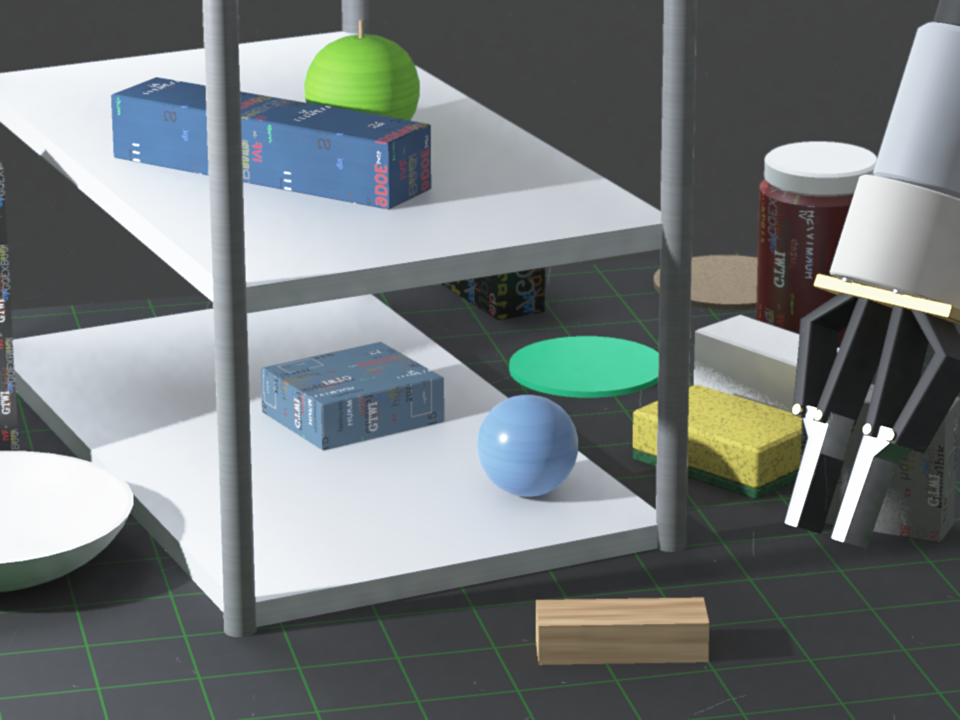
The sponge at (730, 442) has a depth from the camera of 190 cm.
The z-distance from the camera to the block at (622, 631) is 169 cm.
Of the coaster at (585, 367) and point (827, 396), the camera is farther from the coaster at (585, 367).
